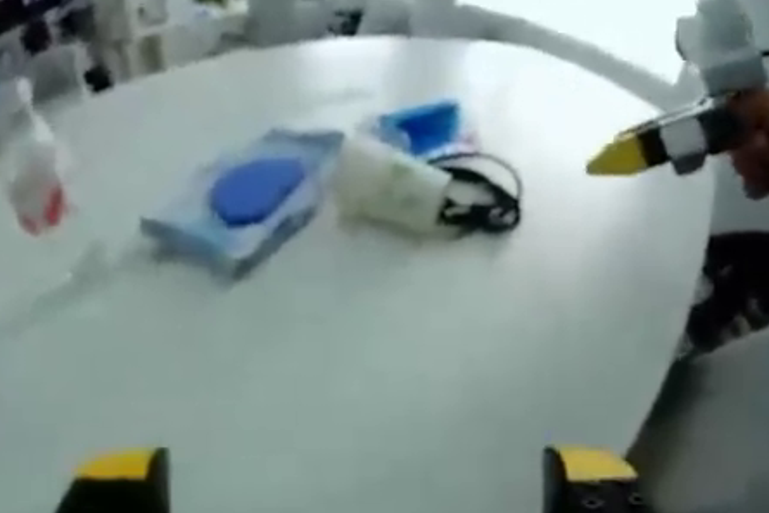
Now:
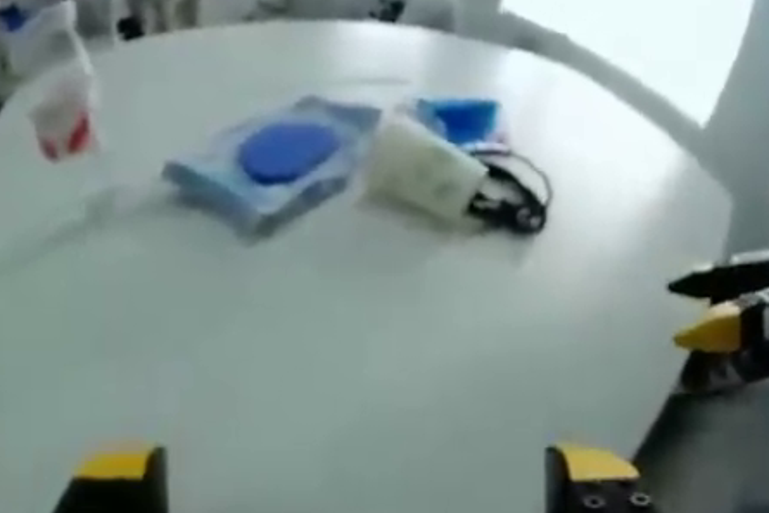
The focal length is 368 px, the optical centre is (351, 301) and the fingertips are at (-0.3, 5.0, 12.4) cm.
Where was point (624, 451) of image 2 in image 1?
[622, 444]
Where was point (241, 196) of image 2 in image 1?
[215, 242]
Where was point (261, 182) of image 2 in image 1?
[234, 225]
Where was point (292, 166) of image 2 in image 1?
[262, 205]
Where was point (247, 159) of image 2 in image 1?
[219, 204]
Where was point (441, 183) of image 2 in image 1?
[406, 199]
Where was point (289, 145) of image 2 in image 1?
[257, 183]
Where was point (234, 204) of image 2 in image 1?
[210, 252]
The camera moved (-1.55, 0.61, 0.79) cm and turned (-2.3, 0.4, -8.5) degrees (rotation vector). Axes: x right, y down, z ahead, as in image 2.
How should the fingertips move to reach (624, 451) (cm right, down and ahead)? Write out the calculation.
Same point in image 1: (622, 444)
Lens distortion: too large to triangulate
Depth by eye: about 17.8 cm
Right of the camera: about 18.1 cm
Down from the camera: about 10.0 cm
From the fingertips = (right, down, depth) - fingertips = (18.1, 10.0, 17.8) - (-0.3, 5.0, 12.4) = (18.4, 5.0, 5.4) cm
If I closed now, would that point be between the fingertips? no
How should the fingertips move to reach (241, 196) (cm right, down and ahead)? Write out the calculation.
Same point in image 1: (215, 242)
Lens distortion: small
Corrected for the turn = (215, 242) rotated by (2.3, -0.4, 8.5) degrees = (222, 207)
Disparity in x = 222 - 241 = -19 px
Pixels from centre = 222 - 351 = -129 px
Depth = (focal length * move right - pixels from centre * move ahead) / disparity = (368 * (-1.55) - (-129) * 0.79) / (-19) = (-570.4 - (-101.91)) / (-19) = -468.49 / (-19) = 24.7 cm
Right of the camera: about -7.9 cm
Down from the camera: about -7.5 cm
From the fingertips = (right, down, depth) - fingertips = (-7.9, -7.5, 24.7) - (-0.3, 5.0, 12.4) = (-7.6, -12.5, 12.3) cm
If I closed now, would that point be between the fingertips? no
